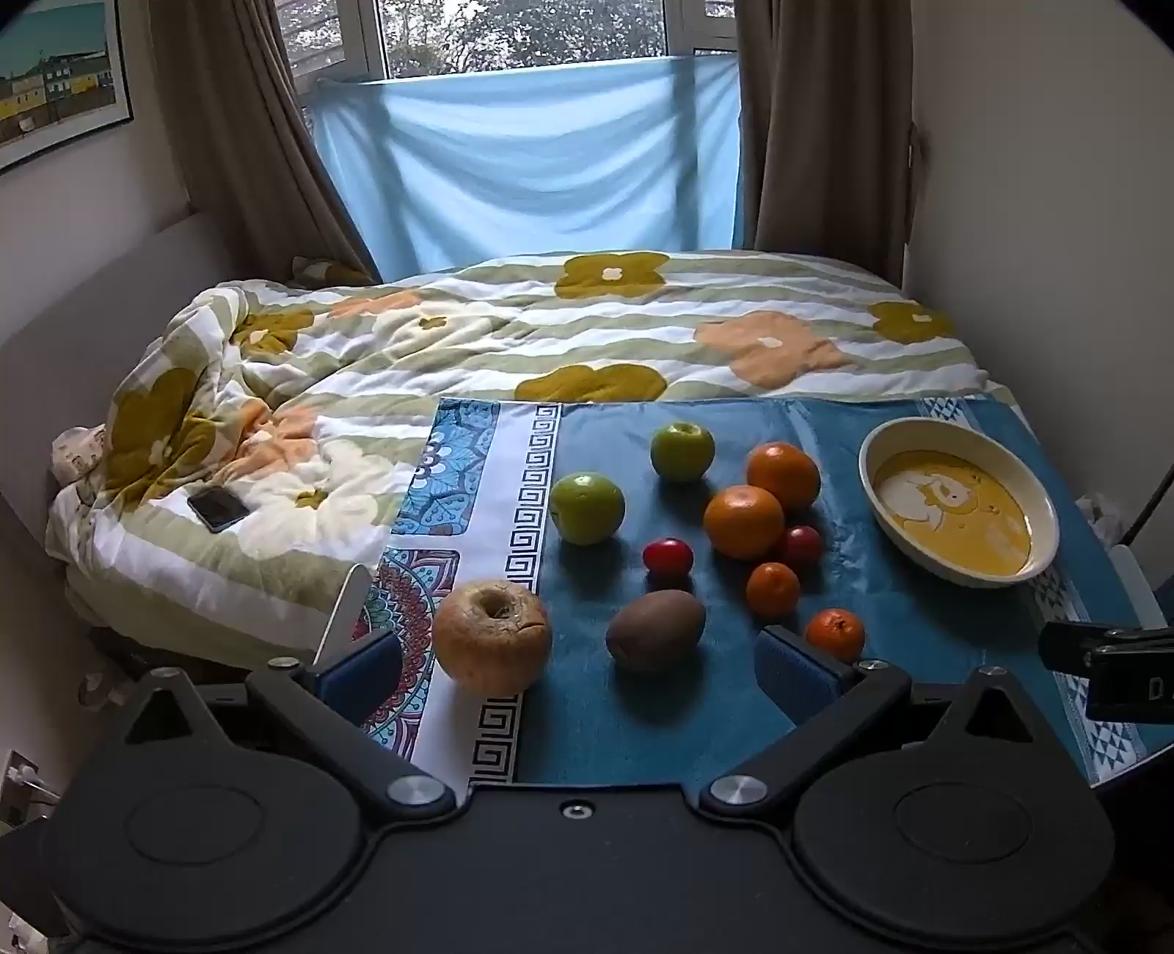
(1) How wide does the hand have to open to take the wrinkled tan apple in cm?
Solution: 6.7 centimetres
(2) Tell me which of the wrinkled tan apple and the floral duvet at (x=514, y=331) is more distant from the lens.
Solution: the floral duvet
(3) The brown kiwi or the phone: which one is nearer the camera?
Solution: the brown kiwi
